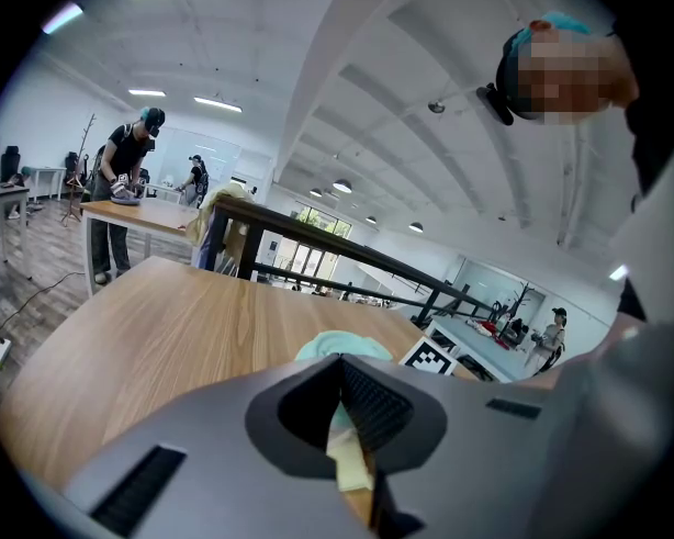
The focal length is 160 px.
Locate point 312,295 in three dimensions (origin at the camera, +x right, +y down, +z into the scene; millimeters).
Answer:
(-101, 107, 664)

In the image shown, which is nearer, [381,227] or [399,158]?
[399,158]

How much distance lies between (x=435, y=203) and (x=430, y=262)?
6.880 feet

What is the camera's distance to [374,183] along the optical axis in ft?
17.379

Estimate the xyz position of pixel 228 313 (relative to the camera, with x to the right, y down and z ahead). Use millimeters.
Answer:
(-263, 106, 354)

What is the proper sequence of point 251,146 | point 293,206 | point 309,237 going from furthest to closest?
point 293,206 > point 251,146 > point 309,237

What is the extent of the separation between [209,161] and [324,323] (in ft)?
17.206

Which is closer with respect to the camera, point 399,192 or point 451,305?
point 451,305

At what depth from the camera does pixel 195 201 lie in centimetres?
262.2

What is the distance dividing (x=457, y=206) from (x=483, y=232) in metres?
1.198

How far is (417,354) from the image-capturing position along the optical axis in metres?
0.208

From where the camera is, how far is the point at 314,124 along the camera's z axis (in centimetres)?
335.0

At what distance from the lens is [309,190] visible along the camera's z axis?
20.072ft

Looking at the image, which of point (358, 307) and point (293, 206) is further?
point (293, 206)

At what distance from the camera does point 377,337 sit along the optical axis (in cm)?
55.0

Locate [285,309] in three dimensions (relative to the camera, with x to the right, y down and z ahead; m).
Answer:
(-0.157, 0.122, 0.490)

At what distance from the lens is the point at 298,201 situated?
6174mm

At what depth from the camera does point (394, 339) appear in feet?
1.914

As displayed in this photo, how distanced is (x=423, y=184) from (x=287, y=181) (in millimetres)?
4770

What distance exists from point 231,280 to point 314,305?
301mm

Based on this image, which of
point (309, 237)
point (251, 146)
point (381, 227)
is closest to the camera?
point (309, 237)

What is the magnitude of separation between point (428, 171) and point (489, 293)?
404.9 cm

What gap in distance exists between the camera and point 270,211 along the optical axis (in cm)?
60.0
